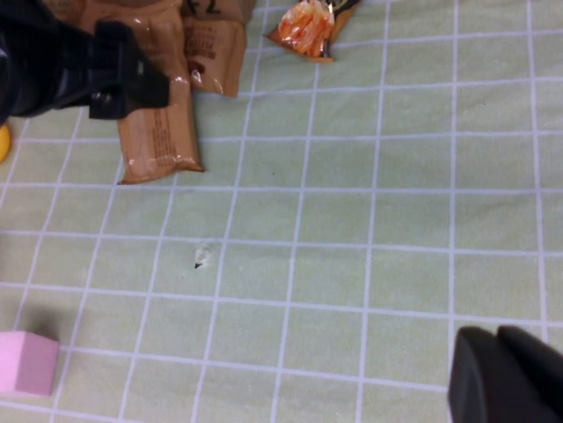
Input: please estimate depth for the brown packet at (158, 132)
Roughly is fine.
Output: The brown packet at (158, 132) sits about 15 in away.
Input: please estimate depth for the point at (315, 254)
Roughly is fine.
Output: The point at (315, 254) sits about 13 in away.
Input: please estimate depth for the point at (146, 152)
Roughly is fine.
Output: The point at (146, 152) sits about 15 in away.
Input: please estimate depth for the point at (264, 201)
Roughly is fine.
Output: The point at (264, 201) sits about 14 in away.
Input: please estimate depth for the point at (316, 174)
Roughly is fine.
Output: The point at (316, 174) sits about 14 in away.
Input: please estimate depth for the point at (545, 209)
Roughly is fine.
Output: The point at (545, 209) sits about 12 in away.
